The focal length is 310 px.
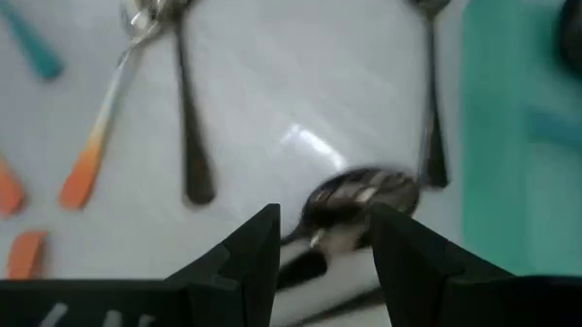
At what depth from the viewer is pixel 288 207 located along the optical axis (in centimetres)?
18.7

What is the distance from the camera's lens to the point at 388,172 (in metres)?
0.163

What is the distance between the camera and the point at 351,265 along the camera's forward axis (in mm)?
177

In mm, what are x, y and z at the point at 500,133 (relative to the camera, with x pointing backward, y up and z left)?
(-164, 16, -111)

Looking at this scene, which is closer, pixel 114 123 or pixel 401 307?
pixel 401 307

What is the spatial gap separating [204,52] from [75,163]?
112mm

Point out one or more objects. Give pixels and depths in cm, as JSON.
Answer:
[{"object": "spoon bowl", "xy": [360, 196], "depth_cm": 16.3}]

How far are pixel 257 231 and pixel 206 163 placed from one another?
0.401 ft

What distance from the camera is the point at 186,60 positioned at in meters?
0.212

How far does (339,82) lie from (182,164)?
0.368 feet

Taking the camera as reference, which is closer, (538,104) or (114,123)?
(538,104)

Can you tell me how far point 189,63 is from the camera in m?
0.211

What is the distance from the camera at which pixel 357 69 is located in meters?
0.201

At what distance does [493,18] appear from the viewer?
0.187 meters

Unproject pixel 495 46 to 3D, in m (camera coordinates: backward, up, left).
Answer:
(-0.180, 0.068, -0.119)

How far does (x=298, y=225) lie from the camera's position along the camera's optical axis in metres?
0.183

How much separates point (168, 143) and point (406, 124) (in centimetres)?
15.0

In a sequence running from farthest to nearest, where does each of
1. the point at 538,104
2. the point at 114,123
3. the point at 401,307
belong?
the point at 114,123
the point at 538,104
the point at 401,307
